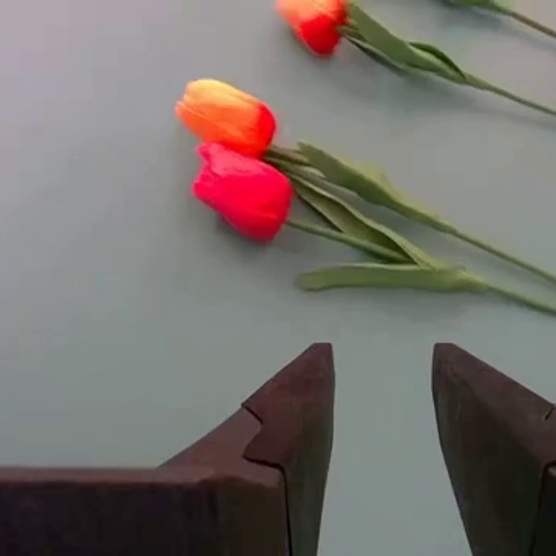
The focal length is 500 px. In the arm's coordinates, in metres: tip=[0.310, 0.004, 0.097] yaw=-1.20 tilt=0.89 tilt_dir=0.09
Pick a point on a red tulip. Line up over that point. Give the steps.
Red tulip: at (244, 189)
Where the gripper would land: (279, 451)
Offset right in the image ≈ -0.029 m
Offset up in the image ≈ 0.101 m
Image right, in the arm's axes = (cos(yaw), sin(yaw)) = (cos(-1.20), sin(-1.20)) = (0.362, -0.932)
Image up, in the arm's axes = (-sin(yaw), cos(yaw)) = (0.932, 0.362)
Move = offset right · image right + offset up · image up = -0.029 · (0.362, -0.932) + 0.101 · (0.932, 0.362) = (0.084, 0.064) m
Goal = tip + move = (0.310, 0.004) + (0.084, 0.064) = (0.394, 0.068) m
Length of the move = √(0.084² + 0.064²) = 0.106 m
Lined up to begin with (within 0.02 m)? 0.106 ≥ 0.02, so no
